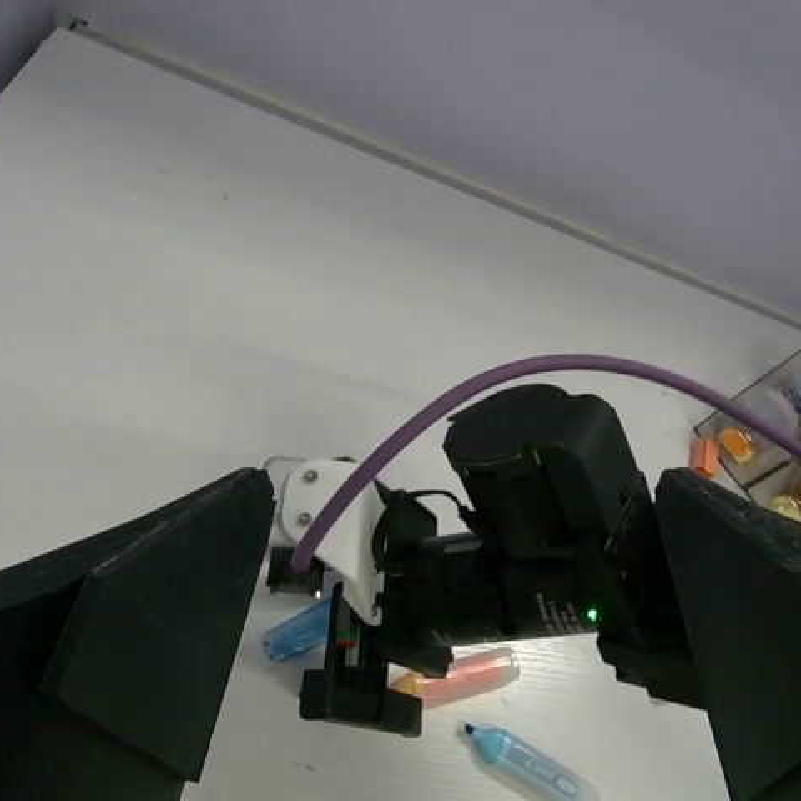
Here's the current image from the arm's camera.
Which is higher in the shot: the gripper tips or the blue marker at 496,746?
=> the gripper tips
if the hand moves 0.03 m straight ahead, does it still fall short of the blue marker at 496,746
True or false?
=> false
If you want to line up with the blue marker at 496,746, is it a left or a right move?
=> right
